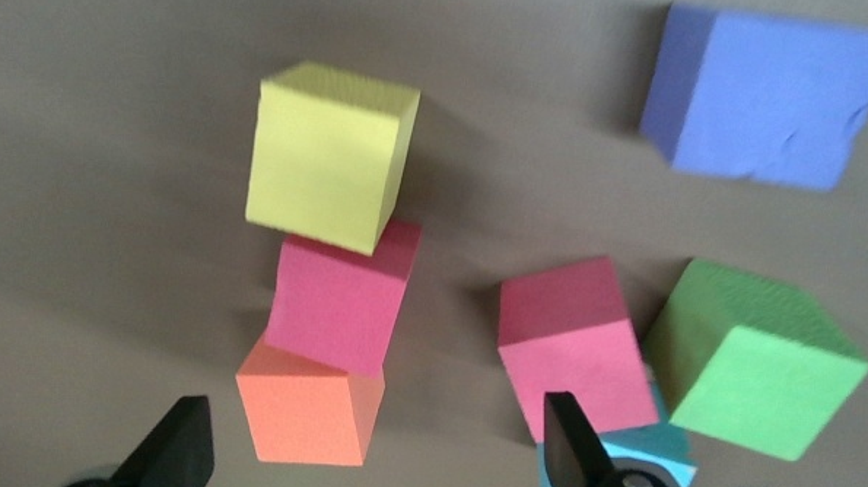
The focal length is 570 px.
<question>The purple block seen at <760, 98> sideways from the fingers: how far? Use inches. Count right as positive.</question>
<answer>5.3</answer>
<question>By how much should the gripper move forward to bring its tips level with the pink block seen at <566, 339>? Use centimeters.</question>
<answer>8.5</answer>
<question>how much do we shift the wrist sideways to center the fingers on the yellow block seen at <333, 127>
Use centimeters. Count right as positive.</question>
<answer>-2.2</answer>
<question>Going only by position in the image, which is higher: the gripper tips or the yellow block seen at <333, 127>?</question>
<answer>the yellow block seen at <333, 127></answer>
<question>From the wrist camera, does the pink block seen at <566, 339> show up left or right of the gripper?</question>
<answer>right</answer>
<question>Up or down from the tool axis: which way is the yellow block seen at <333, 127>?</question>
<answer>up</answer>
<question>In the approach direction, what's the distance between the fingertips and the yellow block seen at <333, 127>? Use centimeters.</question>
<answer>7.4</answer>
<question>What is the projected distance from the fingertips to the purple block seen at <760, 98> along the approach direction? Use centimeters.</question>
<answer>4.7</answer>
